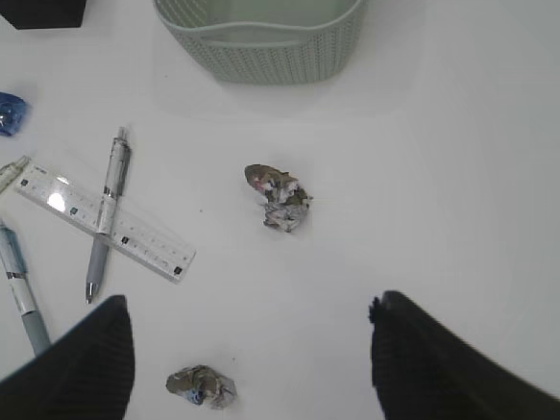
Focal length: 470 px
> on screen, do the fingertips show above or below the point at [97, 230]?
Below.
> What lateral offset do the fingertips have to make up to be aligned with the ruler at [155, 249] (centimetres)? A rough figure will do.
Left 7 cm.
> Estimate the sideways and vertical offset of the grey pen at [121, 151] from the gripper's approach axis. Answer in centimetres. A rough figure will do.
Left 10 cm; down 5 cm.
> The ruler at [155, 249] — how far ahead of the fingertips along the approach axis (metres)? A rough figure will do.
0.23 m.
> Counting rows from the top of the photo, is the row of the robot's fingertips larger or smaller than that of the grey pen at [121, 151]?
Larger.
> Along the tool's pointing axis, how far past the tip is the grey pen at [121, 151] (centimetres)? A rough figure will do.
29 cm.
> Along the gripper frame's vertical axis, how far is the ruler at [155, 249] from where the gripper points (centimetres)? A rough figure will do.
Down 11 cm.
